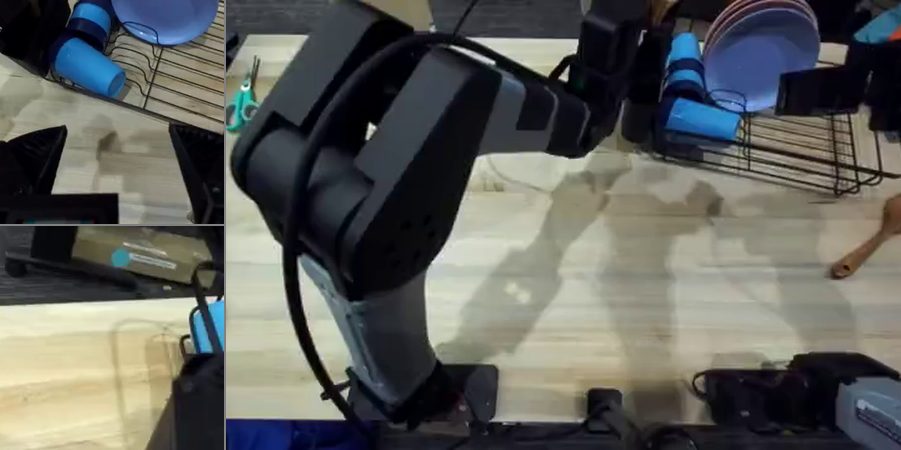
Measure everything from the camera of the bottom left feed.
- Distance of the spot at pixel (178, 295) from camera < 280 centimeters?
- Yes
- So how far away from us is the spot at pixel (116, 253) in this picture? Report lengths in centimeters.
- 183 centimeters or so.
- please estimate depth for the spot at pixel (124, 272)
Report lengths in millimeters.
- Estimated at 1836 millimeters.
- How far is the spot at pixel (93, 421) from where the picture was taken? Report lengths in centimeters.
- I'd say 35 centimeters.
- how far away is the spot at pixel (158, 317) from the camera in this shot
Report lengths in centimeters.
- Maybe 46 centimeters.
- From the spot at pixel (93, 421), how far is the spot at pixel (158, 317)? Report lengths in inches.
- Somewhere around 6 inches.
